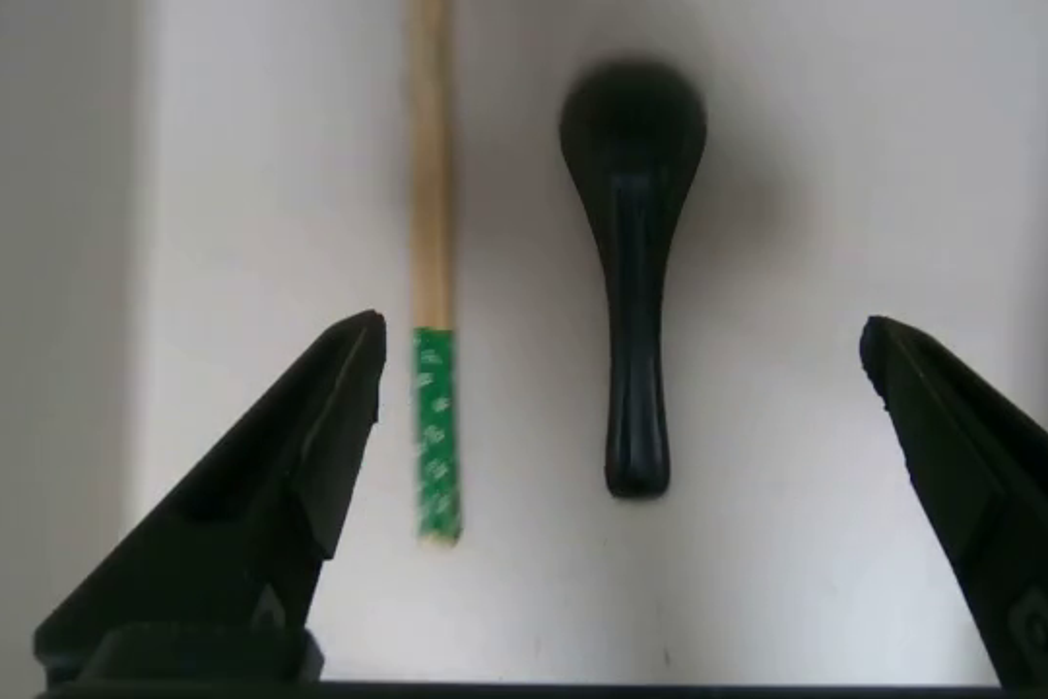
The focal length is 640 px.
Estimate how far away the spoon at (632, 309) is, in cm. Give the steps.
True span ≈ 14.9 cm
Edges: (632, 59), (632, 498)
Span in the image = 498 − 59 = 439 px
Depth = focal length × true span ÷ span in the image = 640 × 14.9 ÷ 439 = 21.7 cm
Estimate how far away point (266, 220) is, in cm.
23.5
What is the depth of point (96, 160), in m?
0.198
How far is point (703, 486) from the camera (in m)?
0.229
